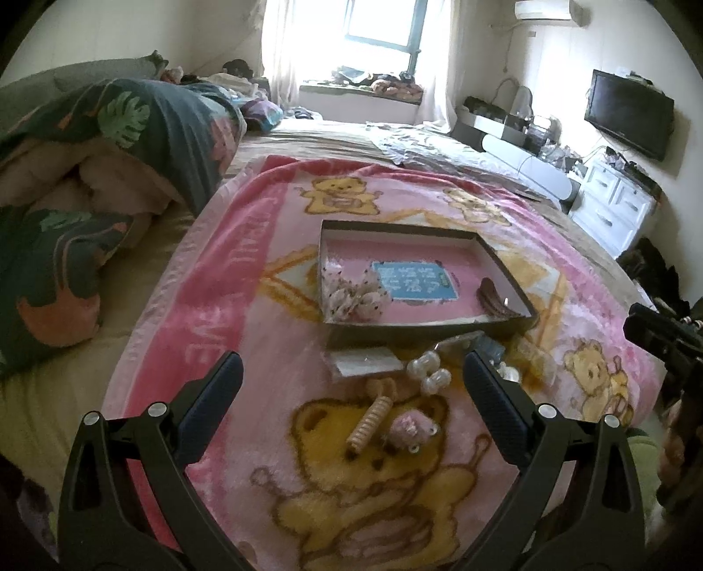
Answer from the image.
the depth at the spot at pixel (193, 370)? Give it in centimeters.
24.3
Compute the norm of the vector from the spot at pixel (258, 424) to the spot at pixel (346, 265). Give it in centimeters.
26.6
Looking at this photo, would you say the spot at pixel (181, 265) is nearer to the camera than the spot at pixel (442, 498)?
No
Along the viewing direction, how far away is the spot at pixel (470, 412)? Give it in centimeters.
23.7
For this image, is the spot at pixel (258, 424) less than 11 cm away from the camera?
No
